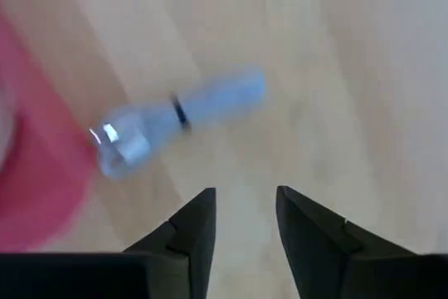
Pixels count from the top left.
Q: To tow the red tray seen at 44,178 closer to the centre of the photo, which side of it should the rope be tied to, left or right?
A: right
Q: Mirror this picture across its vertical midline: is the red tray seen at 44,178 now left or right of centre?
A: right
